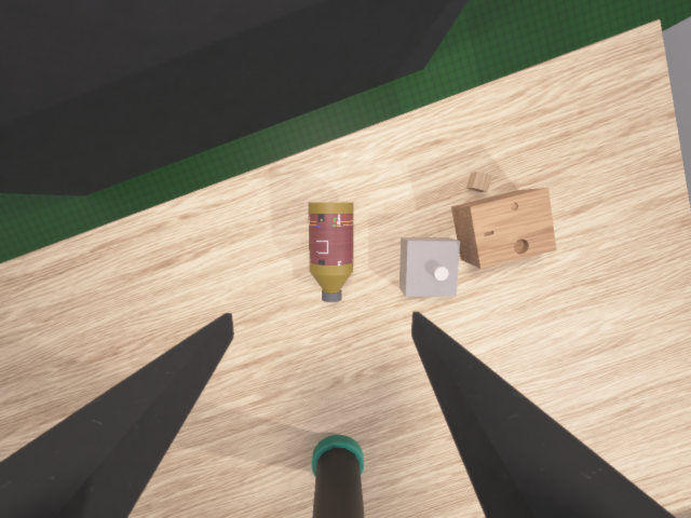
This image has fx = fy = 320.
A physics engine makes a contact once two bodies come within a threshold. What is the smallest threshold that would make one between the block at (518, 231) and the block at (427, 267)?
about 12 mm
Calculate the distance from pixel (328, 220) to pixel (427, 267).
about 156 mm
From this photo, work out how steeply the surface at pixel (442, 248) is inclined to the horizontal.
about 0 degrees
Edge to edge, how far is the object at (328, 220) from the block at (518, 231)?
about 151 mm
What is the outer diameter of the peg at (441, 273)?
about 19 mm
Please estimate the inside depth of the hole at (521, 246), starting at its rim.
about 12 mm
